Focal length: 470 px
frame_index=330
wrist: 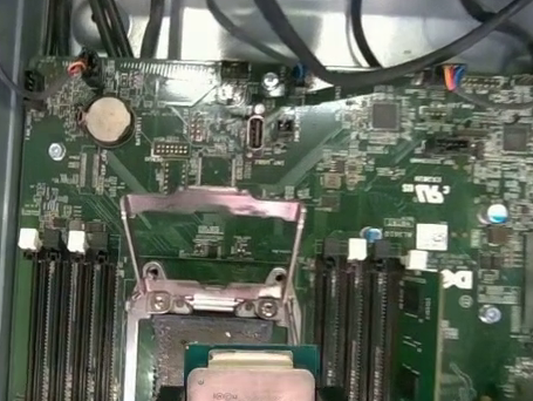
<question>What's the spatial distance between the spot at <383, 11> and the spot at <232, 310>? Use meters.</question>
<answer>Roughly 0.159 m.</answer>
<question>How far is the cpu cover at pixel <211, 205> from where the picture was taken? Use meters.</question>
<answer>Roughly 0.205 m.</answer>
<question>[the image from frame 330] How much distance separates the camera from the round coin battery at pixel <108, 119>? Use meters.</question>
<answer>Roughly 0.200 m.</answer>
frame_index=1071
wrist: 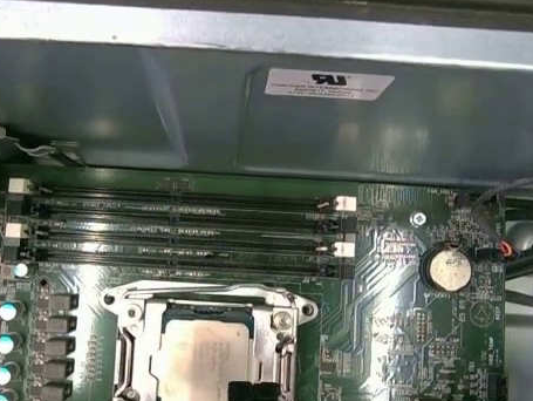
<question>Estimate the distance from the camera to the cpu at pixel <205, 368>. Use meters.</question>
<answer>Roughly 0.205 m.</answer>
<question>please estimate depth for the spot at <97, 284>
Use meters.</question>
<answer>Roughly 0.212 m.</answer>
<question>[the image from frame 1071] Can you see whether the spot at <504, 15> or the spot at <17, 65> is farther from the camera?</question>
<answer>The spot at <17, 65>.</answer>
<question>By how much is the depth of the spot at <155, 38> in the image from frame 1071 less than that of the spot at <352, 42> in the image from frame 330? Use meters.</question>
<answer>0.153 m.</answer>
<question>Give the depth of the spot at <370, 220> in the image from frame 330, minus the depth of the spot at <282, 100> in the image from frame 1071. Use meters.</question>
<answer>0.078 m.</answer>
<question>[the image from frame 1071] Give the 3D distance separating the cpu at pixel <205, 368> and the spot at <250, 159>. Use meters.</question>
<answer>Roughly 0.096 m.</answer>
